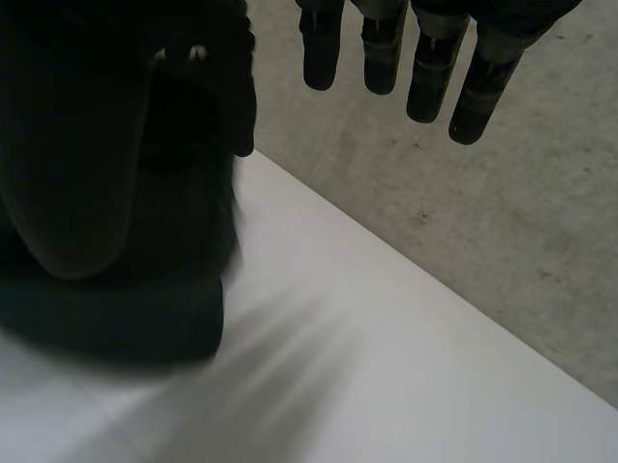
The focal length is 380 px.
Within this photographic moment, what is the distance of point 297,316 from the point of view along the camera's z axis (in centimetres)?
37.5

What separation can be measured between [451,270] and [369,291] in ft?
0.752

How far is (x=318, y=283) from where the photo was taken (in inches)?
17.57

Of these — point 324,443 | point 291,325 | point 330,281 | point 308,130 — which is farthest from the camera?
point 308,130

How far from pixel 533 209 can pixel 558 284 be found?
0.396ft

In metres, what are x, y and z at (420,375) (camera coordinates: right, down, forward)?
(0.113, 0.145, 0.385)

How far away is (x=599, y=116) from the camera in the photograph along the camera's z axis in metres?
0.523

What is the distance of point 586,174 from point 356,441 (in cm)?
50.4

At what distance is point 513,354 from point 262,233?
404mm

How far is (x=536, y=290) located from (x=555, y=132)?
0.240 m

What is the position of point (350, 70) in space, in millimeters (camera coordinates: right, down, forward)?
(71, -280, 658)

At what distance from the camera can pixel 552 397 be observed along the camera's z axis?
0.505m

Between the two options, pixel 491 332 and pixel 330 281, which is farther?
pixel 491 332

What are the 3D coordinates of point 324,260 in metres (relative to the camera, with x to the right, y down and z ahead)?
(0.020, 0.038, 0.506)

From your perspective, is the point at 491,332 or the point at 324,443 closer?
the point at 324,443

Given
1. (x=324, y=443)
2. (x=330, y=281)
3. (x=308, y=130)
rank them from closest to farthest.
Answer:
(x=324, y=443) < (x=330, y=281) < (x=308, y=130)

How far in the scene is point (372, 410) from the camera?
31.0 cm

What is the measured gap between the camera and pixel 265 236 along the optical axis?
19.08 inches

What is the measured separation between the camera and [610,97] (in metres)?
0.514

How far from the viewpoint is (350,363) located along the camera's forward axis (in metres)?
0.344

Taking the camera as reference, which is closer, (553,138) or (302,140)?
(553,138)

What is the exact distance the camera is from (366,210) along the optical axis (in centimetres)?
69.2

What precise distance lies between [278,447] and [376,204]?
19.53 inches
